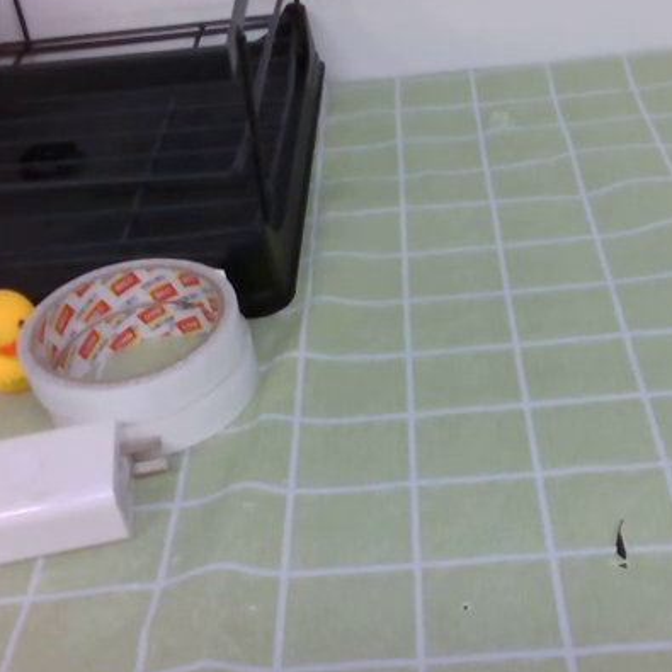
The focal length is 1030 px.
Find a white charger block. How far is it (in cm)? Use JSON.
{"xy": [56, 487], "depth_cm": 37.5}
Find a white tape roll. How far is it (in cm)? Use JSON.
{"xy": [113, 315], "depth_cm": 46.8}
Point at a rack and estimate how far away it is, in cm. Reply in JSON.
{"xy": [116, 145], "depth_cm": 57.9}
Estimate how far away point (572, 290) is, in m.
0.468
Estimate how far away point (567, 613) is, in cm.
34.4
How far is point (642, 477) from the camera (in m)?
0.384
